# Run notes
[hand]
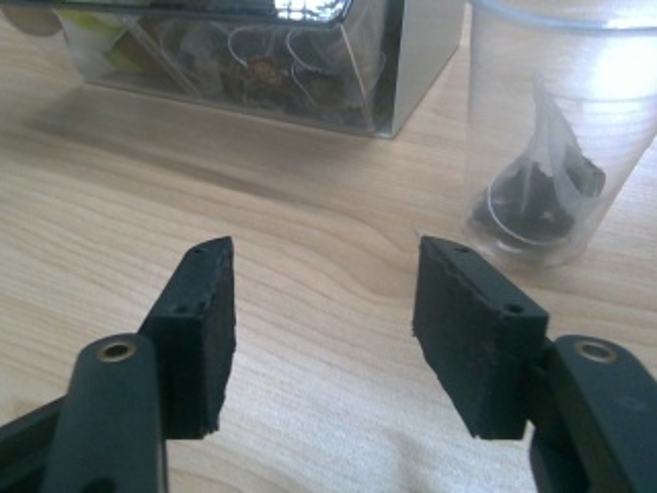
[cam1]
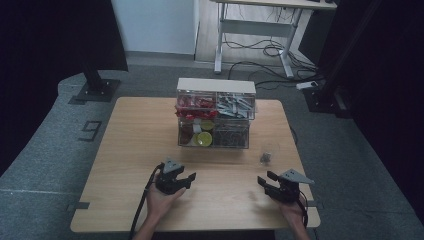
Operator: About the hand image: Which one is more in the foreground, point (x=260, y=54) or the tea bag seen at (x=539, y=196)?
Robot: The tea bag seen at (x=539, y=196)
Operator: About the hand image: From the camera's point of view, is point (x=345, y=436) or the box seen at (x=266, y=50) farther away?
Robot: The box seen at (x=266, y=50)
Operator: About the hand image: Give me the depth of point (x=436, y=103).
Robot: Around 26.9cm
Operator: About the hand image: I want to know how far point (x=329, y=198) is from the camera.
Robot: Around 21.8cm
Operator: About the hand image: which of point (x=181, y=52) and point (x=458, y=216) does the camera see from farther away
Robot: Point (x=181, y=52)
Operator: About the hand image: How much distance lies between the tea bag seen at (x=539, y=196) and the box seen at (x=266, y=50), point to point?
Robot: Around 13.6cm
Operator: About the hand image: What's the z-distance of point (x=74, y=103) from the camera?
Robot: Around 31.5cm
